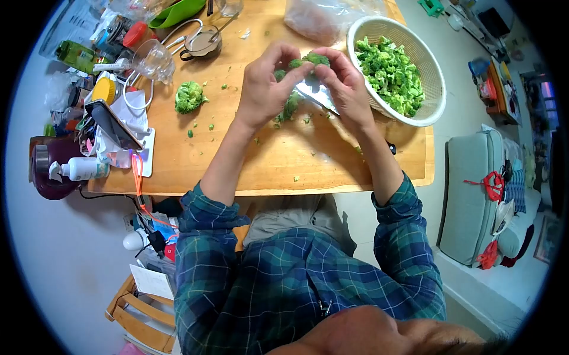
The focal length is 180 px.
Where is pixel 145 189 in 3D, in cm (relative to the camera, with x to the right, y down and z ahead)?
(-32.2, 3.8, 32.9)

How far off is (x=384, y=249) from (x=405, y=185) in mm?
135

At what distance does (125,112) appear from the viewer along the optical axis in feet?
0.884

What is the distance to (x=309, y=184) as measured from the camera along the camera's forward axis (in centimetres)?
34.5

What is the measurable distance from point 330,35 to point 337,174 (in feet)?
0.968

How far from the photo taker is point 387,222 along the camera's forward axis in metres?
0.307

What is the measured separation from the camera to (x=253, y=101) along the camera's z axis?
20.2 centimetres

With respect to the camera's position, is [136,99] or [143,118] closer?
[136,99]

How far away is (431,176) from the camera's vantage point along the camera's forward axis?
35.8cm

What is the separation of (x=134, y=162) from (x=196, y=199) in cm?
22.0

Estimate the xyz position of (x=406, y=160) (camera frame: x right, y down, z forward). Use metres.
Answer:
(0.275, -0.029, 0.350)

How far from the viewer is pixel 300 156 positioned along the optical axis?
0.341m

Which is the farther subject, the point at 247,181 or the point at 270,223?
the point at 270,223

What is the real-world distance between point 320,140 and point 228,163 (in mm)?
179

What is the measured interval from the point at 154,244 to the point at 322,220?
2.141 ft

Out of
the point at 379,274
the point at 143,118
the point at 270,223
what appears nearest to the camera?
the point at 379,274

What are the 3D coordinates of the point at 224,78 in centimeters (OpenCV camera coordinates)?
(-12.6, -19.5, 32.5)

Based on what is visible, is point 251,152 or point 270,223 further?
point 270,223

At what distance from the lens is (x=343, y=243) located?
20.04 inches

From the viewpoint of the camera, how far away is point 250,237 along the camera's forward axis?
50.8 centimetres

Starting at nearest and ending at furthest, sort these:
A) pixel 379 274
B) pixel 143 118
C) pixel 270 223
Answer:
pixel 379 274 → pixel 143 118 → pixel 270 223

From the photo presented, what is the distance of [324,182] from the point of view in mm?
346

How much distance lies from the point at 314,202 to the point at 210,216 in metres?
0.319
